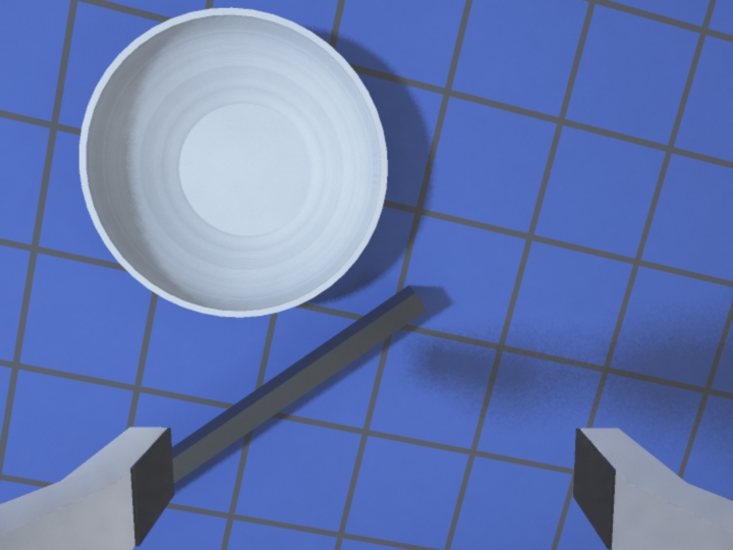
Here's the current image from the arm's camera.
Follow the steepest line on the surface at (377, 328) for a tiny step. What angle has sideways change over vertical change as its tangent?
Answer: about 89°
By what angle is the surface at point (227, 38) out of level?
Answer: about 49°
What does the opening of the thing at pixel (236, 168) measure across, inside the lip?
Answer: about 0.097m
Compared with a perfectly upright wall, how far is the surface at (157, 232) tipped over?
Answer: about 53°
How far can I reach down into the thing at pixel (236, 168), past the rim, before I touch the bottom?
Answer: about 0.023m
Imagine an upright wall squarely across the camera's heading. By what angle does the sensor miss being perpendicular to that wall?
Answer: about 9°
